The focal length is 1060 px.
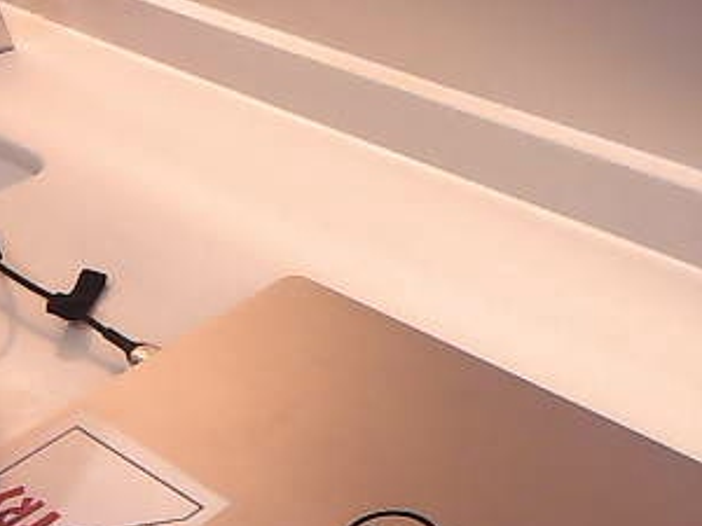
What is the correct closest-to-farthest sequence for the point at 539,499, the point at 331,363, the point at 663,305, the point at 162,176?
the point at 539,499, the point at 331,363, the point at 663,305, the point at 162,176

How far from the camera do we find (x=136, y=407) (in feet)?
1.54

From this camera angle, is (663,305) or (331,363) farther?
(663,305)

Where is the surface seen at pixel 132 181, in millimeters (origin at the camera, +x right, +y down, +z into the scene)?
(-135, -51, 687)

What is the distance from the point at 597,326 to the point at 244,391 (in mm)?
186

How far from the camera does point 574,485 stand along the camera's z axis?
16.38 inches

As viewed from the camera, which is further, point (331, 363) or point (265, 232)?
point (265, 232)

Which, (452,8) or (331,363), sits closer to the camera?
(331,363)

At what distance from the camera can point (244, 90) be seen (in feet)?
2.60

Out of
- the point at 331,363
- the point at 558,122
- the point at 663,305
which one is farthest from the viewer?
the point at 558,122

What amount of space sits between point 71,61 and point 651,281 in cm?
49.8

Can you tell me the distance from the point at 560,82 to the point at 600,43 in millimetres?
40

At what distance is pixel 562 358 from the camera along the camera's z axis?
20.34 inches

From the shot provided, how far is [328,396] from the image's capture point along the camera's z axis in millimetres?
470

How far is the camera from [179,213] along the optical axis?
651 mm

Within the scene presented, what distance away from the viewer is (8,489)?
1.413 feet

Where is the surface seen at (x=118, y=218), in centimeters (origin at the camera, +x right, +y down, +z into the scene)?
(-13.5, -2.6, 64.8)

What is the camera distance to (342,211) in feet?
2.12

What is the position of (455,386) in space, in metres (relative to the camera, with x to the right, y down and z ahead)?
(0.046, 0.055, 0.470)

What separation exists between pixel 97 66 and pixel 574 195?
40.7 cm

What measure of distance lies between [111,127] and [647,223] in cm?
37.4

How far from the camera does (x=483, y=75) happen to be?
652 millimetres

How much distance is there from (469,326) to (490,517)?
0.503 ft
